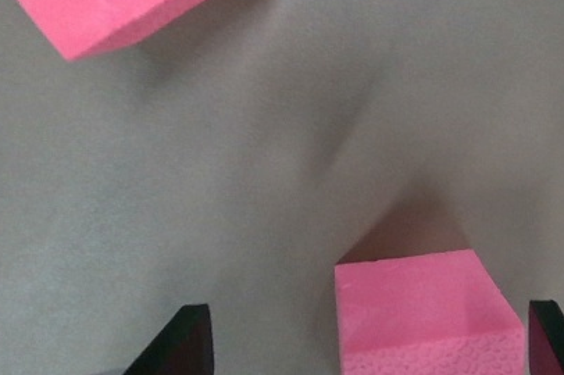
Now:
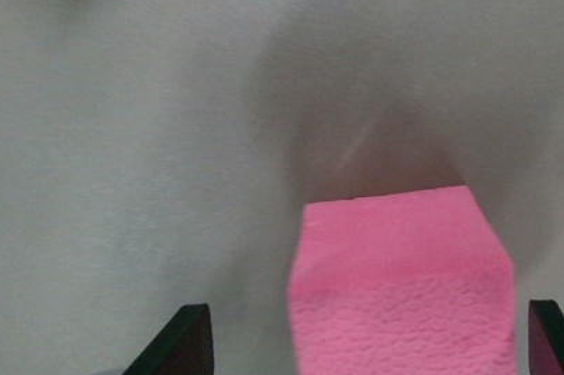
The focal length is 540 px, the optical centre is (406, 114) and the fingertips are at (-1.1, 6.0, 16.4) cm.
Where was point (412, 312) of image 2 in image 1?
[443, 368]
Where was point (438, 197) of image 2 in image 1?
[451, 261]
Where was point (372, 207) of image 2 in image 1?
[396, 270]
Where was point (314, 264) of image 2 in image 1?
[358, 327]
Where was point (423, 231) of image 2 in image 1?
[444, 295]
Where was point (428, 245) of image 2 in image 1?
[452, 309]
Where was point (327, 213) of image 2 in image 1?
[356, 275]
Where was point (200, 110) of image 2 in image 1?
[250, 184]
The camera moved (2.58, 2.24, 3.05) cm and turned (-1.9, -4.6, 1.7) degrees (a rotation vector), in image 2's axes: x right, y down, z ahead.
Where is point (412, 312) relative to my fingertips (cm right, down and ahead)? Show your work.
Match in image 1: (443, 368)
Lens distortion: small
Without the rotation = (443, 368) rotated by (1.9, 4.6, -1.7) degrees = (493, 347)
Shift in x = 493 - 412 = 81 px
Pixels from centre = 493 - 406 = 87 px
Depth = (focal length * move right - pixels from centre * move ahead) / shift = (540 * 2.58 - 87 * 3.05) / 81 = (1393.2 - 265.35) / 81 = 1127.85 / 81 = 13.9 cm
Right of the camera = (x - centre x) * depth / focal length = (412 - 406) * 13.9 / 540 = 0.2 cm
Down from the camera = (y - centre y) * depth / focal length = (312 - 114) * 13.9 / 540 = 5.1 cm
Offset = (right, down, depth) - fingertips = (0.2, 5.1, 13.9) - (-1.1, 6.0, 16.4) = (1.3, -0.9, -2.5) cm
Between the fingers? maybe
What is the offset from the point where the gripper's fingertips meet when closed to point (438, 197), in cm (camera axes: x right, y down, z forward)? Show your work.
Match in image 1: (451, 261)
Lens distortion: small
Without the rotation = (451, 261) rotated by (1.9, 4.6, -1.7) degrees = (499, 241)
Shift in x = 499 - 438 = 61 px
Pixels from centre = 499 - 406 = 93 px
Depth = (focal length * move right - pixels from centre * move ahead) / shift = (540 * 2.58 - 93 * 3.05) / 61 = (1393.2 - 283.65) / 61 = 1109.55 / 61 = 18.2 cm
Right of the camera = (x - centre x) * depth / focal length = (438 - 406) * 18.2 / 540 = 1.1 cm
Down from the camera = (y - centre y) * depth / focal length = (197 - 114) * 18.2 / 540 = 2.8 cm
Offset = (right, down, depth) - fingertips = (1.1, 2.8, 18.2) - (-1.1, 6.0, 16.4) = (2.2, -3.2, 1.8) cm
Between the fingers? no
